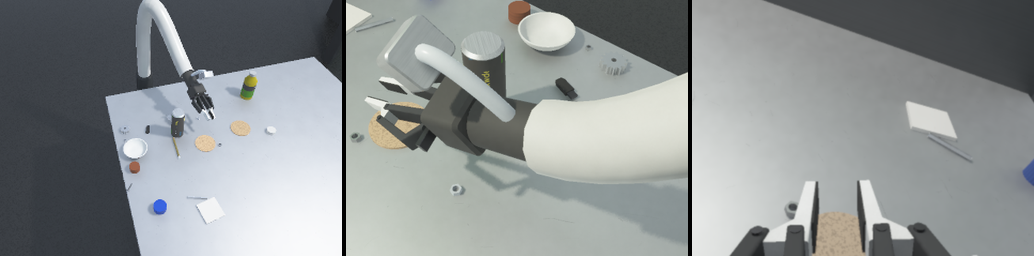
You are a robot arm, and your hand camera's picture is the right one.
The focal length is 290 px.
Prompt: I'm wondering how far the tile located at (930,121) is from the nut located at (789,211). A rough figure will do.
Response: About 290 mm

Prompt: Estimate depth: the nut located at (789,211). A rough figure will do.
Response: About 253 mm

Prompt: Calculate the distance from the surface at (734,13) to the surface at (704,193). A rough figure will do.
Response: About 464 mm

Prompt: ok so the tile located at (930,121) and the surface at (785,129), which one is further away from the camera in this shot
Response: The tile located at (930,121)

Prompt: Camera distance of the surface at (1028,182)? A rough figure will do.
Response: About 429 mm

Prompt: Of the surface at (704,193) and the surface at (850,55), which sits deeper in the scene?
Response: The surface at (850,55)

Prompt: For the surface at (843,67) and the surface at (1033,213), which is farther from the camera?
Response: The surface at (843,67)

